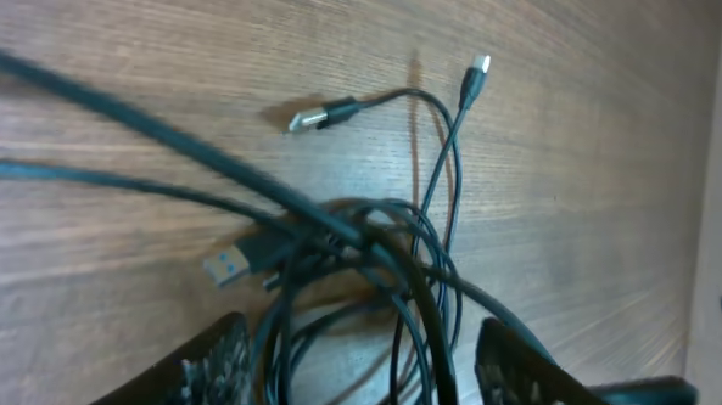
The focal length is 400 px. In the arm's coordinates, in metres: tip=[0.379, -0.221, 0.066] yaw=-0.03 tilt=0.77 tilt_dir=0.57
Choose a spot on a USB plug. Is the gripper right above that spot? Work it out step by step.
USB plug: at (227, 265)
Where the gripper would land: (241, 270)
Gap right in the picture ≈ -0.005 m
Gap up in the picture ≈ 0.003 m
Picture right, in the arm's axes = (cos(yaw), sin(yaw)) = (cos(-0.03), sin(-0.03)) = (1.000, -0.030)
Picture up, in the arm's axes = (-sin(yaw), cos(yaw)) = (0.030, 1.000)
Move = gap right × picture right + gap up × picture up = -0.005 × (1.000, -0.030) + 0.003 × (0.030, 1.000) = (-0.005, 0.003) m
Target = tip + move = (0.379, -0.221) + (-0.005, 0.003) = (0.374, -0.218) m
Distance to move = √((-0.005)² + 0.003²) = 0.006 m
Lined up (within 0.02 m)? 0.006 < 0.02, so yes
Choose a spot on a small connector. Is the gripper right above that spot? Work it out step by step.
Small connector: at (477, 66)
Where the gripper would land: (241, 270)
Gap right in the picture ≈ 0.147 m
Gap up in the picture ≈ 0.106 m
Picture right, in the arm's axes = (cos(yaw), sin(yaw)) = (cos(-0.03), sin(-0.03)) = (1.000, -0.030)
Picture up, in the arm's axes = (-sin(yaw), cos(yaw)) = (0.030, 1.000)
Move = gap right × picture right + gap up × picture up = 0.147 × (1.000, -0.030) + 0.106 × (0.030, 1.000) = (0.150, 0.102) m
Target = tip + move = (0.379, -0.221) + (0.150, 0.102) = (0.529, -0.119) m
Distance to move = √(0.150² + 0.102²) = 0.181 m
Lined up (within 0.02 m)? 0.181 ≥ 0.02, so no
